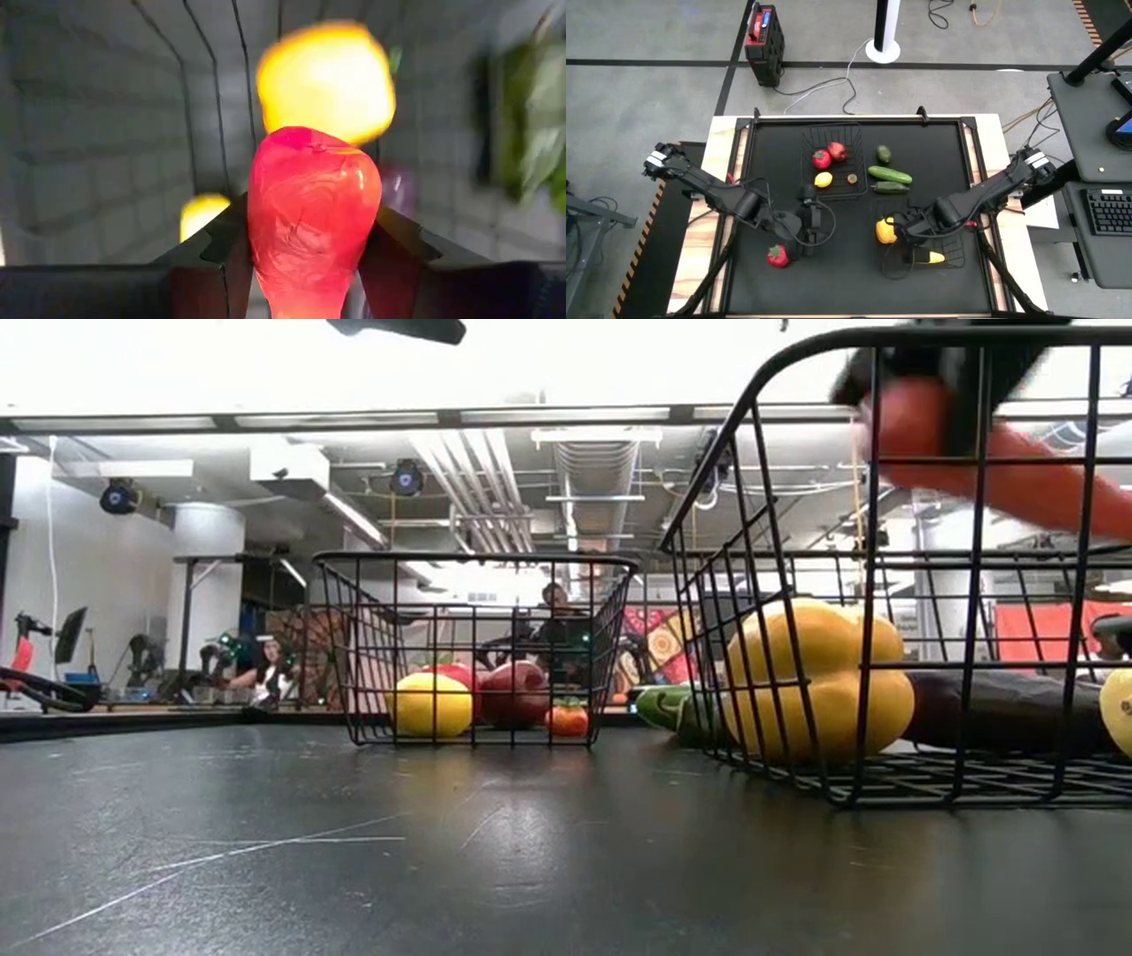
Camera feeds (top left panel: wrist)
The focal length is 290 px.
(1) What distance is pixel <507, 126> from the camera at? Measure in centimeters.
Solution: 21.8 cm
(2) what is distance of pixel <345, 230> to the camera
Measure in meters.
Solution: 0.076 m
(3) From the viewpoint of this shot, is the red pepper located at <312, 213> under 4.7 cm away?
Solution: nope
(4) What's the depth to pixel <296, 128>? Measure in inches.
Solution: 3.3 in
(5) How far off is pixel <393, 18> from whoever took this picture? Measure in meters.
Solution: 0.229 m
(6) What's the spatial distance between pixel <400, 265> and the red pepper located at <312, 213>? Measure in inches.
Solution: 0.9 in
